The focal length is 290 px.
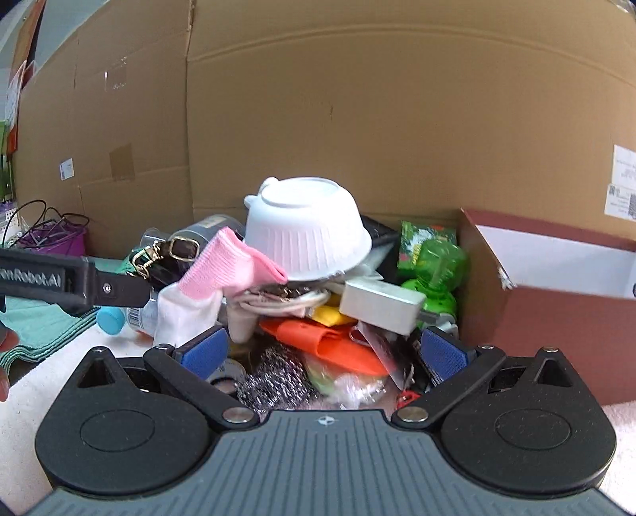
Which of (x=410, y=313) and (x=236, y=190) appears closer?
(x=410, y=313)

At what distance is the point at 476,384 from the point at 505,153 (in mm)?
293

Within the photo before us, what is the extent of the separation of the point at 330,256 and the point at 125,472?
200 millimetres

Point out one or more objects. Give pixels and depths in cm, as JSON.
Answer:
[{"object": "overturned white bowl", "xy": [306, 228], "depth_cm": 21.6}, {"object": "brown box", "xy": [557, 293], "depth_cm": 13.1}]

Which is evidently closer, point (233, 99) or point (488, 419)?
point (488, 419)

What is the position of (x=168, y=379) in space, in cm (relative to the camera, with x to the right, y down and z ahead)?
(-4.3, 3.2, 6.8)

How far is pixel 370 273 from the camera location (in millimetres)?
237

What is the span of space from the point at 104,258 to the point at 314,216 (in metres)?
0.55

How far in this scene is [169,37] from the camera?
0.31 metres

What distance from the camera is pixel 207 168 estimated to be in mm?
375

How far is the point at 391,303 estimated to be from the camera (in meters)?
0.20

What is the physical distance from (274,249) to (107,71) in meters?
0.51

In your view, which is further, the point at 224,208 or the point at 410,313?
the point at 224,208

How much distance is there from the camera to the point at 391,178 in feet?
1.03

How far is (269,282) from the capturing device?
0.692 feet

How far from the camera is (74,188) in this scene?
47.4 centimetres

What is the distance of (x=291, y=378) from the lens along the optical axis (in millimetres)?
190

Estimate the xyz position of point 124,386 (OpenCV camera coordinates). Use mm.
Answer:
(-51, 32, 58)
